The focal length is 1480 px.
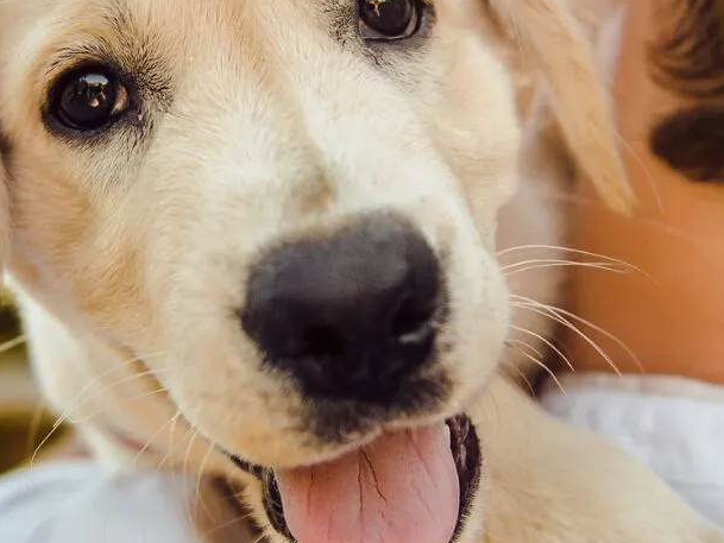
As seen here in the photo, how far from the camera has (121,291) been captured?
8.35 feet

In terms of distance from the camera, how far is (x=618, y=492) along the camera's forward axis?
2.17 meters

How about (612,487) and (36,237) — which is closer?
(612,487)

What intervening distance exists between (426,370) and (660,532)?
39 centimetres

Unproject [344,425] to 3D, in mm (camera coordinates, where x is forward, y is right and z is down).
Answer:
(2148, -26, 219)

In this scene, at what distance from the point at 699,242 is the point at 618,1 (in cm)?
49

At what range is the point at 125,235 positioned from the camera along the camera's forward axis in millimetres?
2509

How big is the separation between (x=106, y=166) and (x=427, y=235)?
716 mm

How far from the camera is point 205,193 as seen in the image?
90.8 inches

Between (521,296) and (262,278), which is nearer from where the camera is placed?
(262,278)

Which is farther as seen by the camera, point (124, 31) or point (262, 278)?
point (124, 31)

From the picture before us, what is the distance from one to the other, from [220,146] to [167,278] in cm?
23

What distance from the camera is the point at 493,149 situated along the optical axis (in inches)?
100

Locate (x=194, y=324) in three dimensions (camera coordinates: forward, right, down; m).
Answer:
(2.25, -0.25, 0.08)

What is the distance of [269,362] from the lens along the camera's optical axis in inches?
84.3

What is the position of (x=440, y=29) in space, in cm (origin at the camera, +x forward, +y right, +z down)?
(263, 14, -44)

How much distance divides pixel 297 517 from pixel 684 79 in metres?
0.91

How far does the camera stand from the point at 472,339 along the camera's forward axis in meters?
2.17

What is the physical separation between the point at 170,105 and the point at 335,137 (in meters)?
0.38

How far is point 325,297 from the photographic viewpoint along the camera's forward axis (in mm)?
2094

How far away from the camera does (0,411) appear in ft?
60.2
